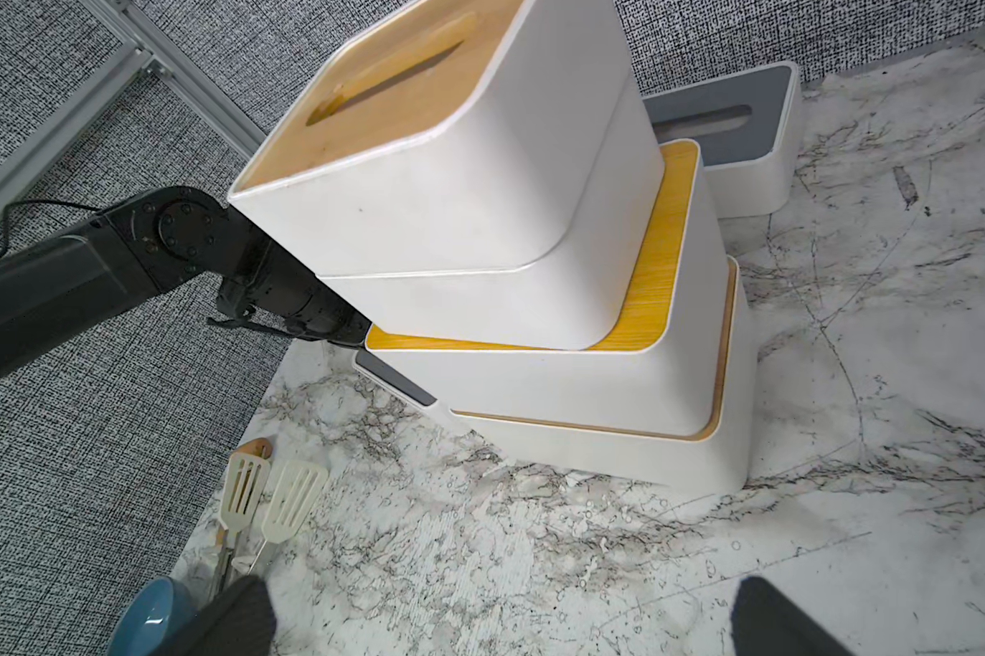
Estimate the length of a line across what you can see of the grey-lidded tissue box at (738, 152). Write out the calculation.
Actual size: about 14.4 cm
Edge pixels: (719, 78), (754, 215)
Size in pixels = sqrt((754 - 719)^2 + (215 - 78)^2) = 141 px
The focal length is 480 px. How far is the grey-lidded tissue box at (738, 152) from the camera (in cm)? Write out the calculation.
Depth = focal length * actual size / size in pixels = 480 * 14.4 / 141 = 49.0 cm
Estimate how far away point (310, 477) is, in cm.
60.9
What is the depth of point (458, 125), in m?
0.146
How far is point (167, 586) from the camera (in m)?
0.593
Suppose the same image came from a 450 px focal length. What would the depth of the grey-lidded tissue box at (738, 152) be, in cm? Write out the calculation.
Depth = focal length * actual size / size in pixels = 450 * 14.4 / 141 = 46.0 cm
